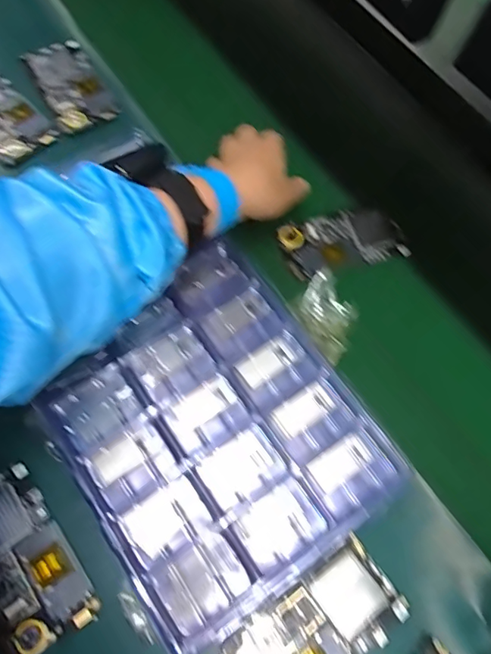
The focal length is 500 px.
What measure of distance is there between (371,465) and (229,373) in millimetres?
126

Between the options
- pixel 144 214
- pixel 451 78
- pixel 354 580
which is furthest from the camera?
pixel 451 78

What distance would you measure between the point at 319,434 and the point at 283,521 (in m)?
0.068

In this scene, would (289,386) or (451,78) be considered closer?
(289,386)

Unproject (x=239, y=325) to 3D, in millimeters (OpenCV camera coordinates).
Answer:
(-5, -1, 408)

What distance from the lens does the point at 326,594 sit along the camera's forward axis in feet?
1.180

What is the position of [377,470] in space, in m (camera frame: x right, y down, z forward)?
(0.097, 0.105, 0.370)

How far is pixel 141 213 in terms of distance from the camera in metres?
0.330

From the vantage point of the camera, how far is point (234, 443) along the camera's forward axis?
37.4 centimetres

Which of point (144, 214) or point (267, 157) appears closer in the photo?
point (144, 214)

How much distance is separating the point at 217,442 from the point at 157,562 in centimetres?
9.1

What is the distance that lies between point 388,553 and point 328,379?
134 mm

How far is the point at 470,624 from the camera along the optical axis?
35.5 centimetres

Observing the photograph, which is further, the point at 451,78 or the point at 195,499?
the point at 451,78

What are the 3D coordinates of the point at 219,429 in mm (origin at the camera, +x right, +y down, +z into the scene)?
(-20, 77, 377)

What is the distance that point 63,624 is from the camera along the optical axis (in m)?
0.342

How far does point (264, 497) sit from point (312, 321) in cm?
15.2

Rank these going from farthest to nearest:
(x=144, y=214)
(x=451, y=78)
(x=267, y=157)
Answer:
(x=451, y=78), (x=267, y=157), (x=144, y=214)

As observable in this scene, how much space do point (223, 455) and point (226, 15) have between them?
975 millimetres

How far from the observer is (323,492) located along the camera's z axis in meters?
0.365

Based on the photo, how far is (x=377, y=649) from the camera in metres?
0.350

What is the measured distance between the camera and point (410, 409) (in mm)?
523

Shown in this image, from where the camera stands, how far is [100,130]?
20.89 inches
